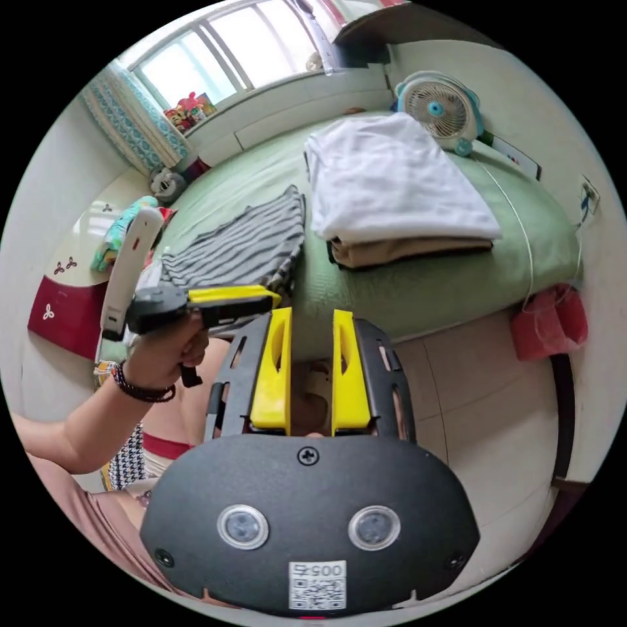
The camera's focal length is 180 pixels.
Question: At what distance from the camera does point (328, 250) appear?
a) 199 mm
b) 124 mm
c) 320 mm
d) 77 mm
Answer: c

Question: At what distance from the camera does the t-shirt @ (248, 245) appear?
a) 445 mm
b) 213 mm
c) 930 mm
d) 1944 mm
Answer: a

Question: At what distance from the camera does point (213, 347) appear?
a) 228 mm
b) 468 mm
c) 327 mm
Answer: c

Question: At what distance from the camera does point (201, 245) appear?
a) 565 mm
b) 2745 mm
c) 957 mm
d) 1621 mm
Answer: a

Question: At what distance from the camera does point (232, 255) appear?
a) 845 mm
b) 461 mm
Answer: b

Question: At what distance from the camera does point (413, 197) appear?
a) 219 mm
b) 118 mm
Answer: a

